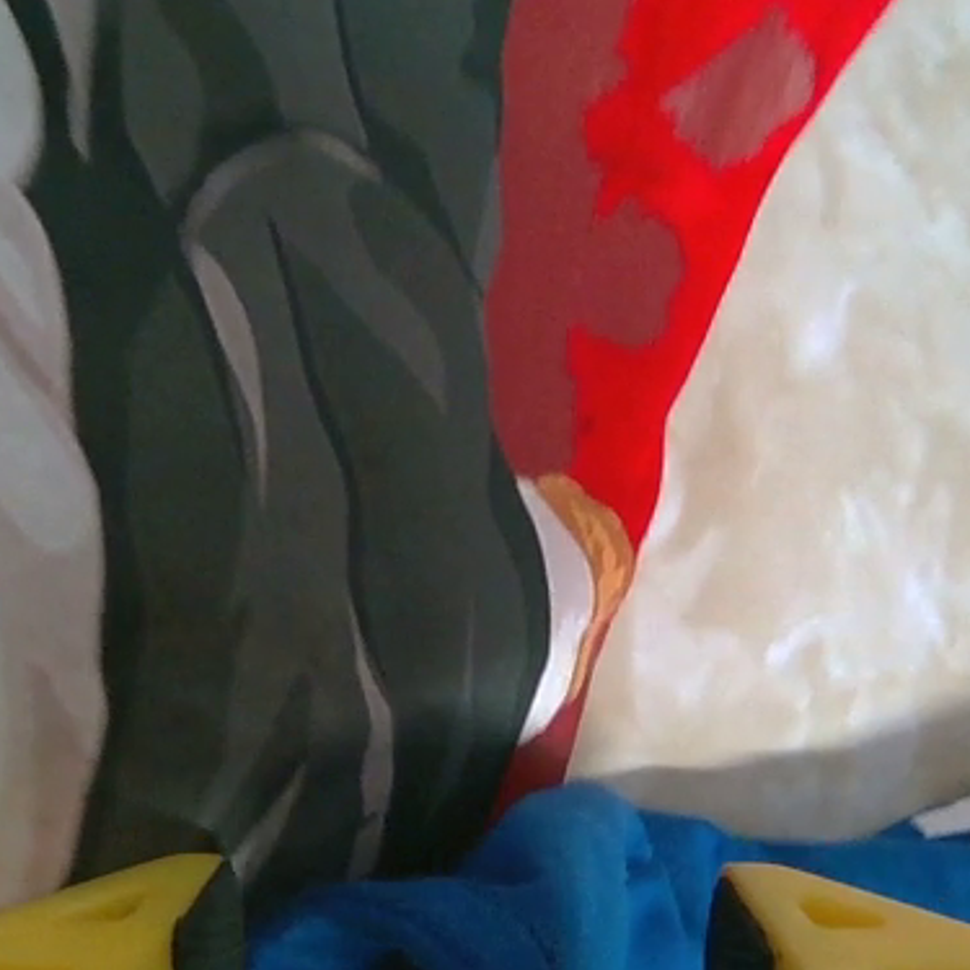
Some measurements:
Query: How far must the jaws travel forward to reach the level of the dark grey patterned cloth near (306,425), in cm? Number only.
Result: 1.7
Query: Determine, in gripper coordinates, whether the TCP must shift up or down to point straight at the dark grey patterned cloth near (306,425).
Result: up
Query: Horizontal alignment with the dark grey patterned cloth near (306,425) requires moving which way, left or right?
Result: left
